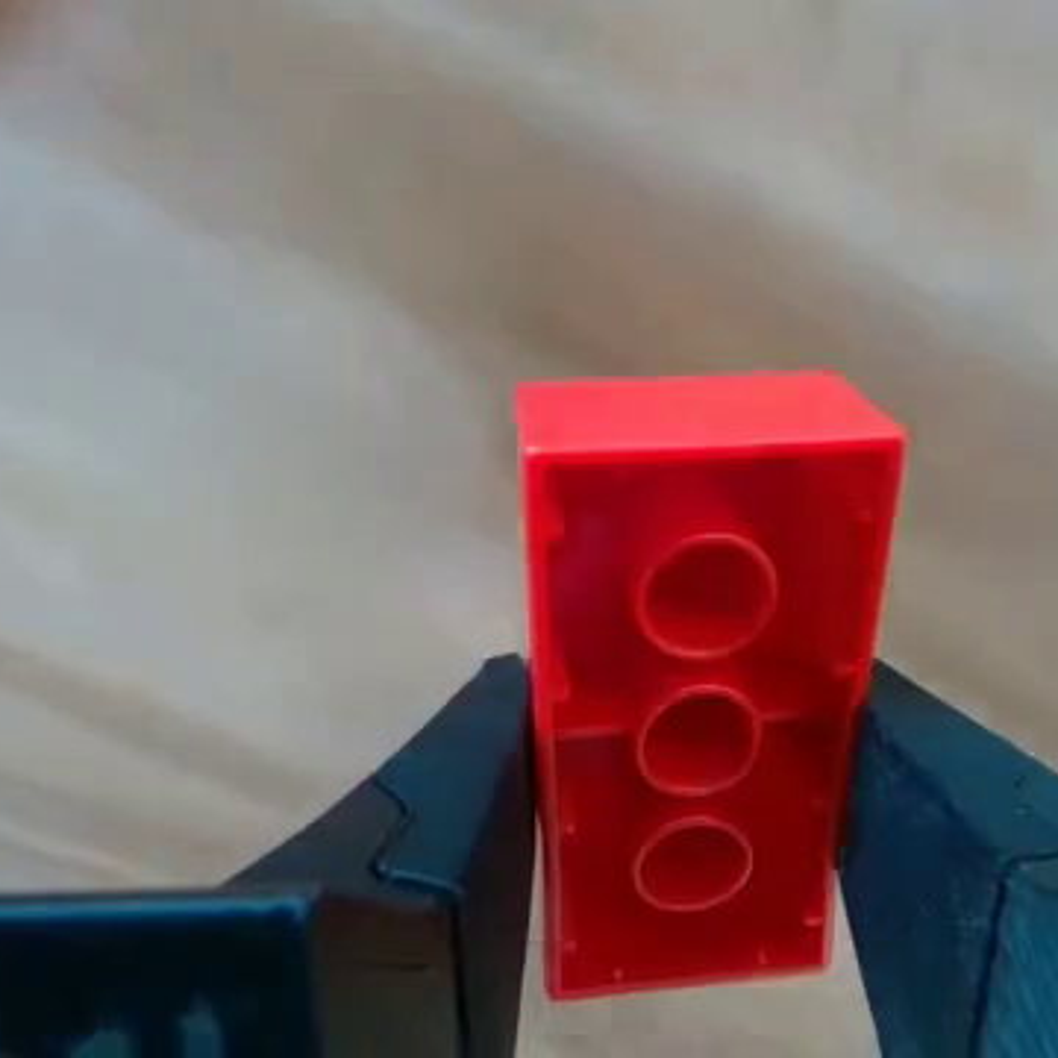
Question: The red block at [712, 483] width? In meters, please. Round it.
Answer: about 0.03 meters

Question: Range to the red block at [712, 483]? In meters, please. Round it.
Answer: about 0.08 meters

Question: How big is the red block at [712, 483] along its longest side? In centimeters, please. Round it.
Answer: about 6 centimeters

